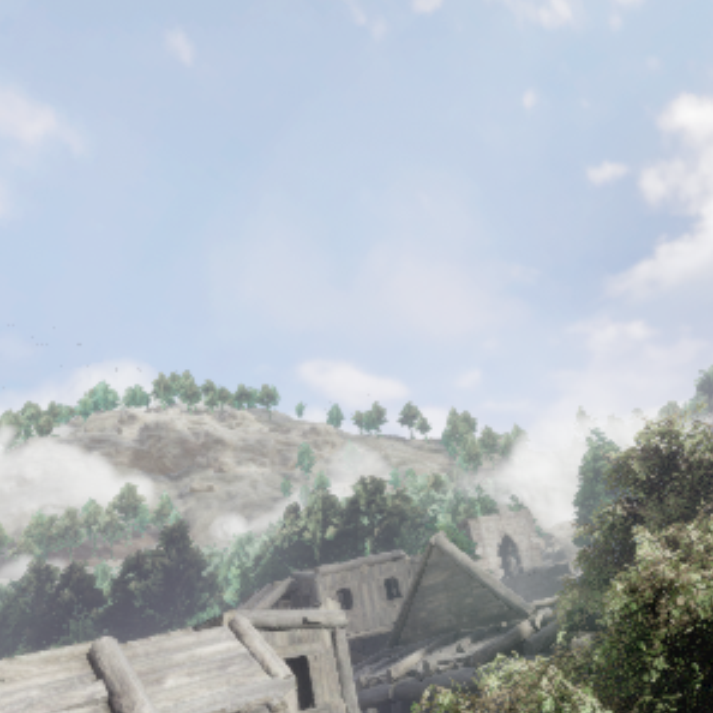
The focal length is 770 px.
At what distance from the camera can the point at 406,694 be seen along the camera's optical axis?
24749 millimetres

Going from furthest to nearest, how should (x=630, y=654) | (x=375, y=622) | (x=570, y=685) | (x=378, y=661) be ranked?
(x=375, y=622), (x=378, y=661), (x=630, y=654), (x=570, y=685)

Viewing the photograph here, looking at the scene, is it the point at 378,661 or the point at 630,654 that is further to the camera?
the point at 378,661

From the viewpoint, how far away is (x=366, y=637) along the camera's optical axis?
36883mm

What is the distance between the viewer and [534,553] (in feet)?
196

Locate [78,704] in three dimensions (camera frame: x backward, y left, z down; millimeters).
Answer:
(-14577, 4127, 5425)

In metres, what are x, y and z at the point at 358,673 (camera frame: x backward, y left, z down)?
(-29.09, -0.61, 10.74)

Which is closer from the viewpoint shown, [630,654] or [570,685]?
[570,685]

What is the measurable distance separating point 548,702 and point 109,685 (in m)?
9.13

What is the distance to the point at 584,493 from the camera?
5121cm

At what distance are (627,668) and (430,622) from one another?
19.9m

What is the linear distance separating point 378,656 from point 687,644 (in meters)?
22.3

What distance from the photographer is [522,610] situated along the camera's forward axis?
23.6 metres

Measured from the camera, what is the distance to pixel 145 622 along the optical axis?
78327mm

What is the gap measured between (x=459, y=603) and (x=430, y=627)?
211 centimetres

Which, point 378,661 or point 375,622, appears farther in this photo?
point 375,622

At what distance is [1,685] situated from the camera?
50.7ft

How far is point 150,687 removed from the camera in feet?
49.9

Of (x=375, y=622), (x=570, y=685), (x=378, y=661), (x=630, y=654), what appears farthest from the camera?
(x=375, y=622)

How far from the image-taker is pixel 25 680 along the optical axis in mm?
15566

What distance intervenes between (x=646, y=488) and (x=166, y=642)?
439 inches

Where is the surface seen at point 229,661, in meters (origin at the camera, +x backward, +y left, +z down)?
(-15.98, 2.01, 5.47)

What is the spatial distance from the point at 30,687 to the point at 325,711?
564cm
